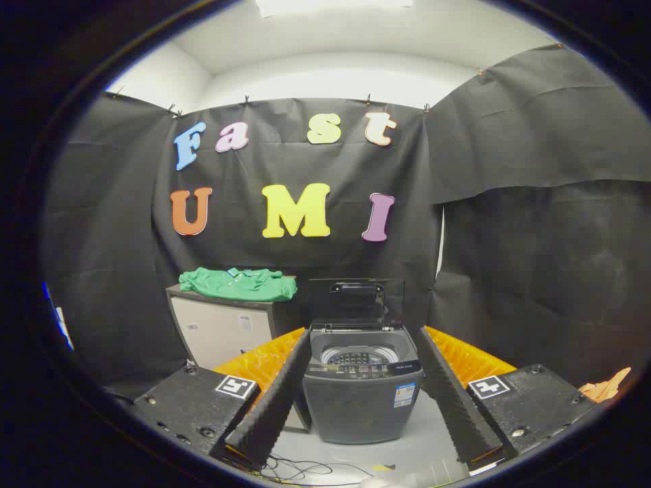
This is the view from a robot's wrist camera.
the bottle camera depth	no bottle in this image
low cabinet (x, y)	(222, 329)
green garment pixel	(239, 284)
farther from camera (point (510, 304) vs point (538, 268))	point (510, 304)
